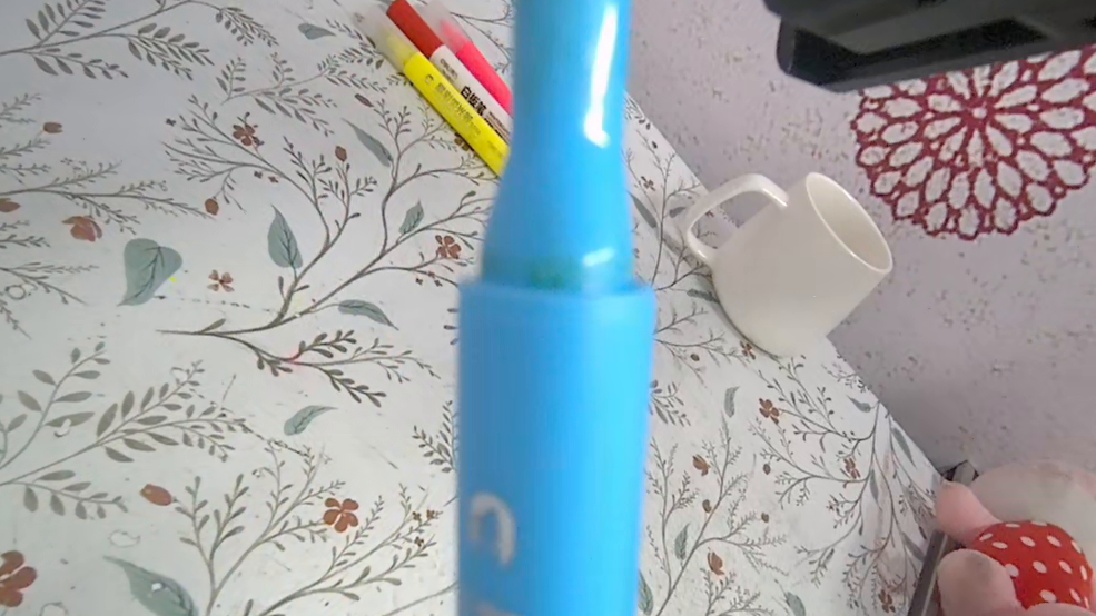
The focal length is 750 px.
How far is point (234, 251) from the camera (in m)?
0.313
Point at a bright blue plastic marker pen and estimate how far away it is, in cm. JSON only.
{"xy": [561, 306], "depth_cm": 5.3}
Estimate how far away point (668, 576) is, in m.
0.361
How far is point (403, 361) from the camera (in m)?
0.335
